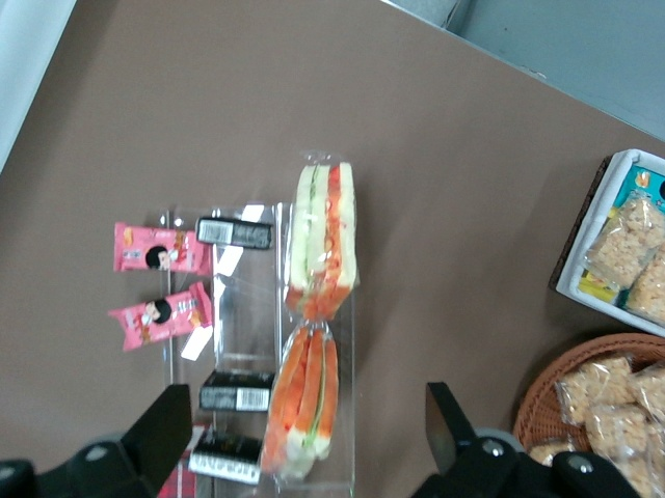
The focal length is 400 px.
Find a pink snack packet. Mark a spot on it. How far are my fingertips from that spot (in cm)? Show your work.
Where the fingertips would meet: pixel (311, 386), depth: about 15.5 cm
Pink snack packet: pixel (174, 315), depth: about 47.6 cm
Forward = object depth - fingertip depth = 47.6 - 15.5 = 32.1 cm
Right of the fingertips: about -18.5 cm
Down from the fingertips: about 2.6 cm
Total distance = sqrt(forward^2 + right^2 + down^2) = sqrt(32.1^2 + (-18.5)^2 + 2.6^2) = 37.1 cm
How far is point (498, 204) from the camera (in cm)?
54.8
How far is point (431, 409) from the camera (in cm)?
12.7
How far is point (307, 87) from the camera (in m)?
0.536
